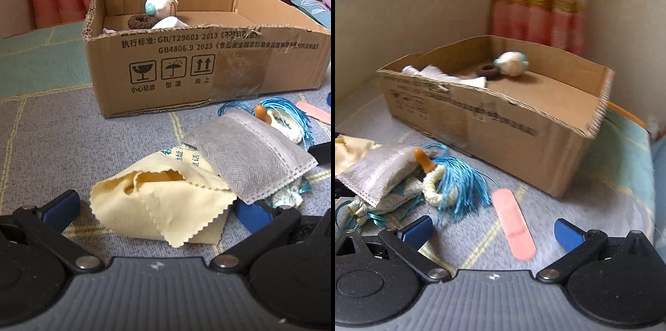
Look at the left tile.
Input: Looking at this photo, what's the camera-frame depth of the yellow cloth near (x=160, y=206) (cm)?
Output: 11.9 centimetres
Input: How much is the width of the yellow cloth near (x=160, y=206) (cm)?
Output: 7.4 centimetres
